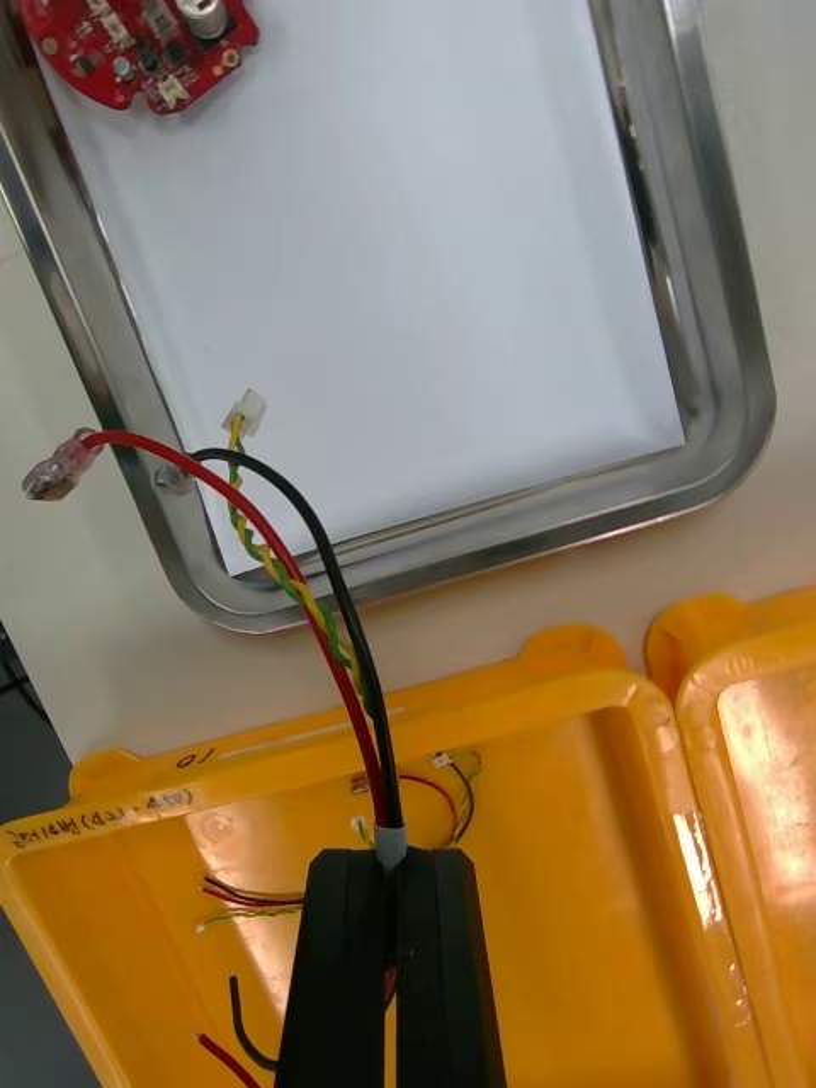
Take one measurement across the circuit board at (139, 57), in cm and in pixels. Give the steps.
Physical size: about 7.5 cm
Edge pixels: (45, 57), (242, 57)
Size in the image = 242 - 45 = 197 px
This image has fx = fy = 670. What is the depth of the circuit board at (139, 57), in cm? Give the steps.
Distance from the camera = focal length * physical size / size in the image = 670 * 7.5 / 197 = 25.5 cm
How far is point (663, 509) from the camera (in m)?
0.264
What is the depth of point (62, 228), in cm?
26.4
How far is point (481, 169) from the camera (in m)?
0.264
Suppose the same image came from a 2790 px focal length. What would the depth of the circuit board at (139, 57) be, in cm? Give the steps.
Distance from the camera = focal length * physical size / size in the image = 2790 * 7.5 / 197 = 106.2 cm
